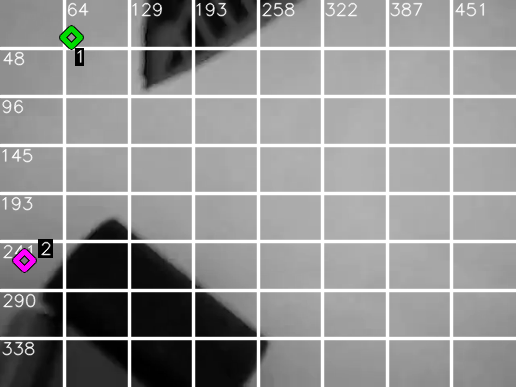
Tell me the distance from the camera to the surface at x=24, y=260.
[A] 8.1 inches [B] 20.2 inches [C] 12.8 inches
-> [A] 8.1 inches
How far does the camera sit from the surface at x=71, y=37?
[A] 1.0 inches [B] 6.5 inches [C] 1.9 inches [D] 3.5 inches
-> [B] 6.5 inches
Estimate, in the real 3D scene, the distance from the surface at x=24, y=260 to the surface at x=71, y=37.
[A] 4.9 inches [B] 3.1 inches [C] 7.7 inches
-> [A] 4.9 inches
